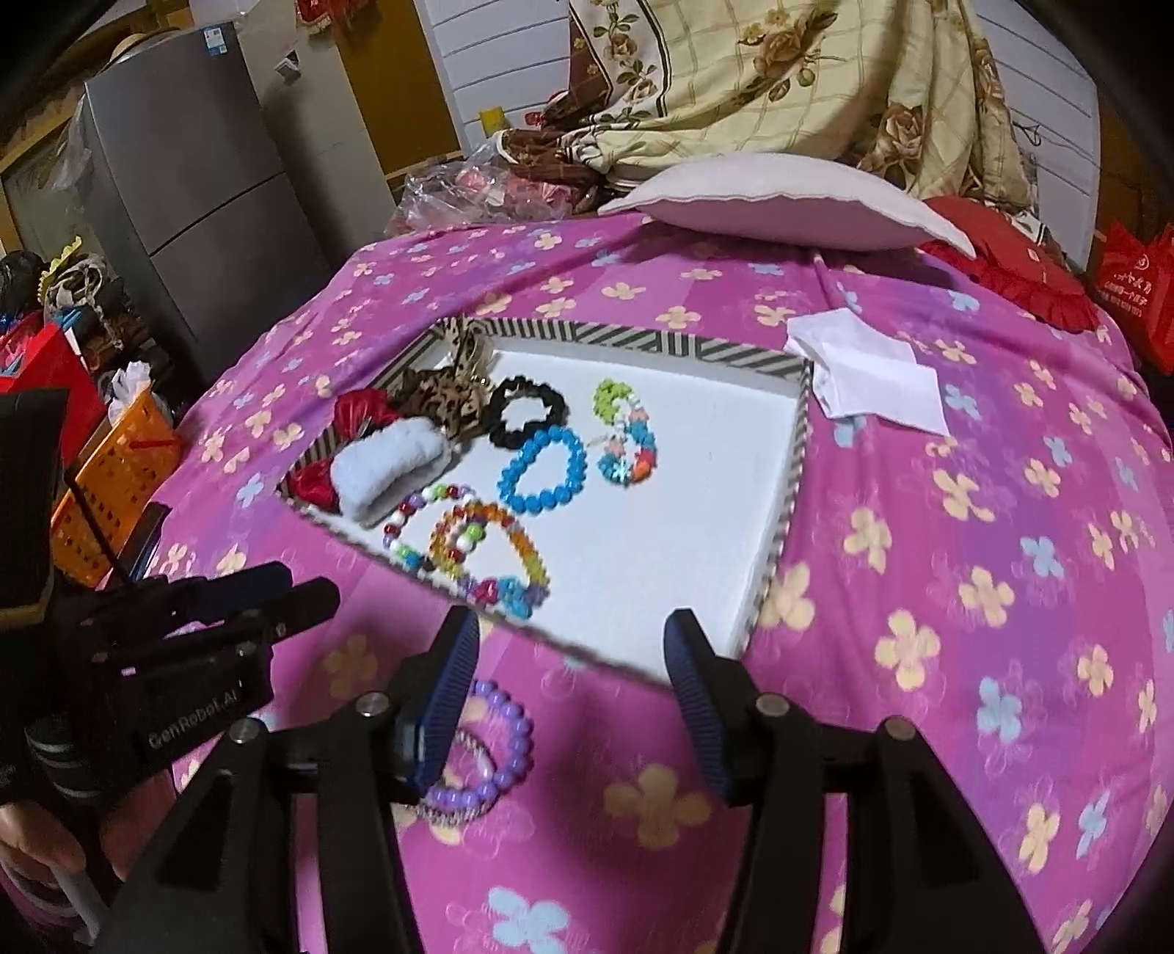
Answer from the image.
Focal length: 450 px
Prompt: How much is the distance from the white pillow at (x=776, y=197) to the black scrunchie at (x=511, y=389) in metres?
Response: 0.346 m

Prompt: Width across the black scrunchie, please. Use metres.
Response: 0.060 m

